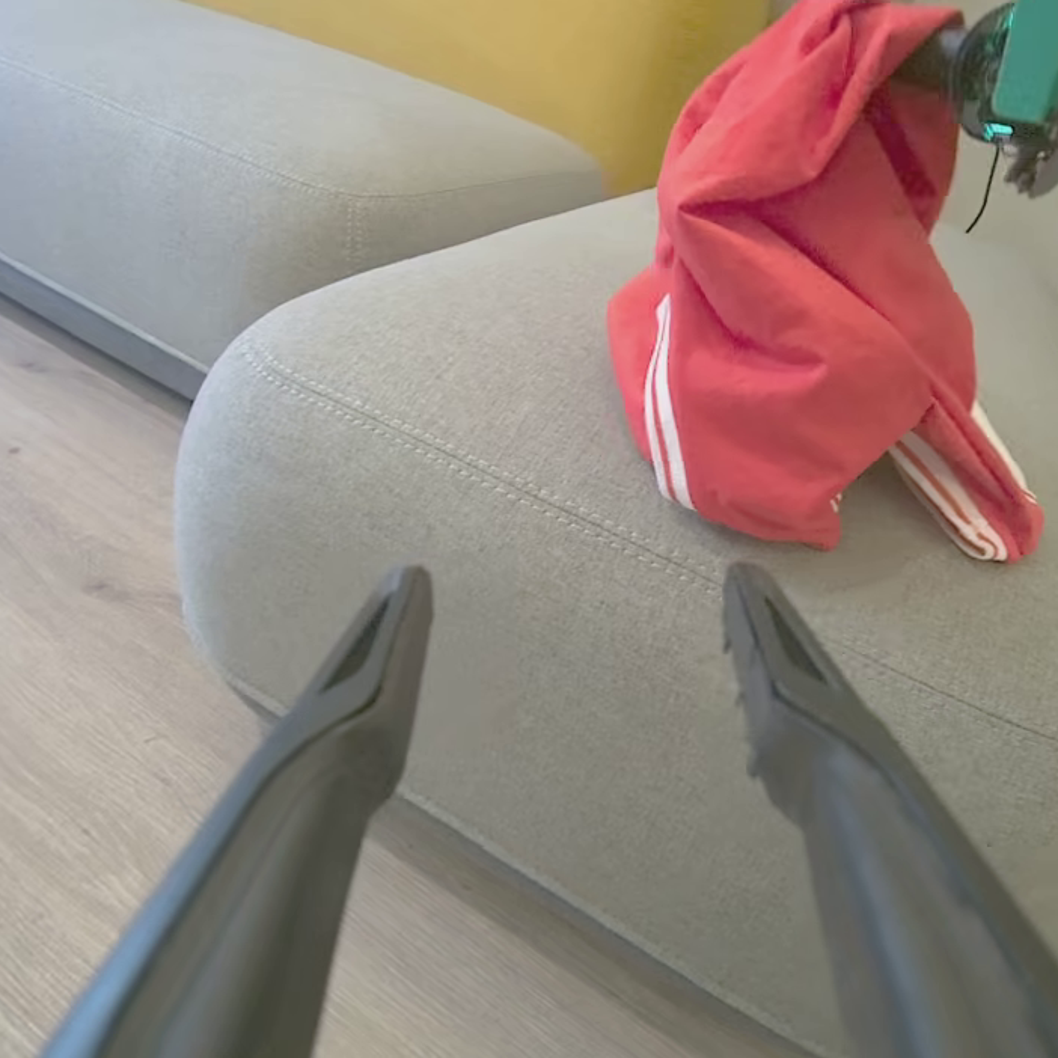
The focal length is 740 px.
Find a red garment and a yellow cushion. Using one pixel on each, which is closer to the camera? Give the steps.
Red garment: pixel (791, 323), depth ~ 26.7 cm
Yellow cushion: pixel (584, 51), depth ~ 98.4 cm
Comparison: 26.7 < 98.4
Answer: red garment
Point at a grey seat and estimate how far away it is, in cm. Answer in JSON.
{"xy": [403, 428], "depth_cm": 35.7}
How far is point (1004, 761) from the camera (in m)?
0.288
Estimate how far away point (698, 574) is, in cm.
31.5
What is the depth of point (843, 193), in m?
0.284
